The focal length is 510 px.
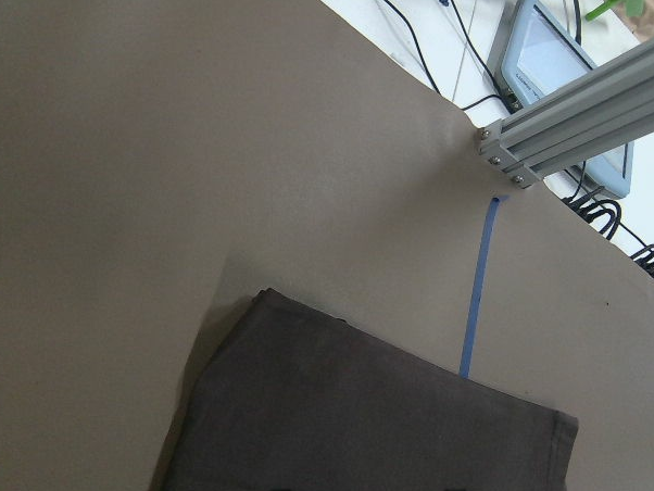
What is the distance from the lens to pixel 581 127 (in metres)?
0.401

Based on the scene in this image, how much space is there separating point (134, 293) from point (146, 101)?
0.117 metres

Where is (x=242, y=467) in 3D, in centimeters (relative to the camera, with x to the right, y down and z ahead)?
(-4.6, 12.2, 27.7)

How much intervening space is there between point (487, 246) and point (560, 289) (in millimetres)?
105

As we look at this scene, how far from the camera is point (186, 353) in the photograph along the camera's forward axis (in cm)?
27.8

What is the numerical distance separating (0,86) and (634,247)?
0.830 meters

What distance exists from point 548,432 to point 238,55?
0.385 m

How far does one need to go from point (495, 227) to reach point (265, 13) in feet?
0.867

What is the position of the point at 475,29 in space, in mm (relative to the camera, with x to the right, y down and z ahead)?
(212, -309, 720)

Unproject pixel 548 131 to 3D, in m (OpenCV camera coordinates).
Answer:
(0.185, -0.095, 0.421)

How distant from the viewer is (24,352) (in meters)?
0.238

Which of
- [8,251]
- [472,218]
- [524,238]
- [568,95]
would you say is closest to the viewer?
[8,251]

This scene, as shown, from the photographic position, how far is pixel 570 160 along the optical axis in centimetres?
43.6

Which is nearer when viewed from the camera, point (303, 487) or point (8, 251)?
point (8, 251)

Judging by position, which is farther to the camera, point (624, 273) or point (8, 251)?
point (624, 273)

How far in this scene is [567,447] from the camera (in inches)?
16.87

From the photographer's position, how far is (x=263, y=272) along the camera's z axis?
0.317 metres

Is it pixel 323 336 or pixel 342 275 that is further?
pixel 342 275

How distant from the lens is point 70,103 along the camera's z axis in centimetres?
27.9

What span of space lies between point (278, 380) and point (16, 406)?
0.436ft

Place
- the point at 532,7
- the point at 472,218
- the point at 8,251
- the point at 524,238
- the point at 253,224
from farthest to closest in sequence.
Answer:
1. the point at 532,7
2. the point at 524,238
3. the point at 472,218
4. the point at 253,224
5. the point at 8,251

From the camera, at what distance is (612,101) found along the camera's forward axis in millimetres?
375

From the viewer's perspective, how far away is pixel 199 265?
29.5 cm
